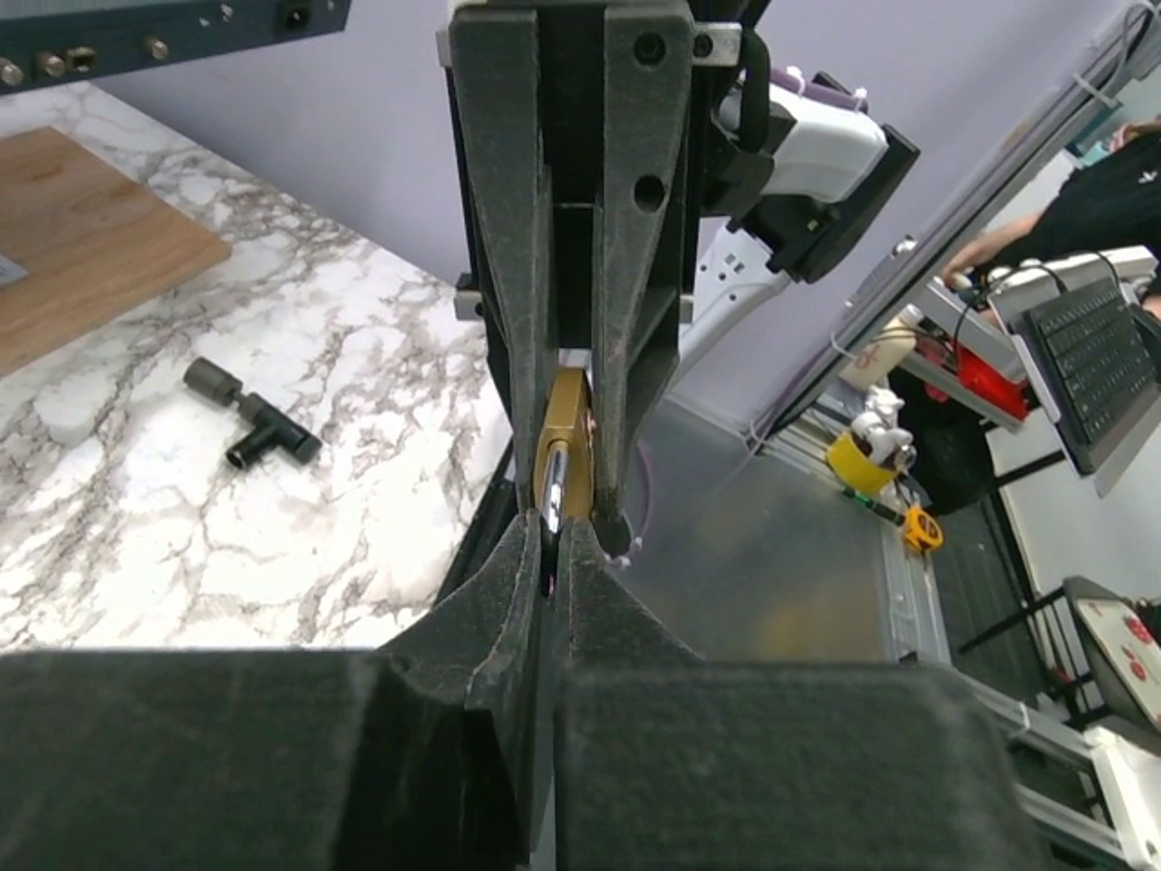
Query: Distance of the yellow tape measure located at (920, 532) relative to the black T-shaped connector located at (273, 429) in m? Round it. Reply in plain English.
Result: They're about 0.84 meters apart.
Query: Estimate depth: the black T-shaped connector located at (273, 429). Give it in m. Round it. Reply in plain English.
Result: Maybe 0.62 meters.
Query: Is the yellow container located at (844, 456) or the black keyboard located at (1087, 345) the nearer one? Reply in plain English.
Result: Going with the black keyboard.
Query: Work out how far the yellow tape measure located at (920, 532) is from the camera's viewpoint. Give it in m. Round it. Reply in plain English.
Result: Roughly 0.99 meters from the viewpoint.
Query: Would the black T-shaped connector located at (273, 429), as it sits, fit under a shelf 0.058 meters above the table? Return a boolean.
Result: true
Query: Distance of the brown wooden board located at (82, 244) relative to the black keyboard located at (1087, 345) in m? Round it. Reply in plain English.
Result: About 0.93 meters apart.
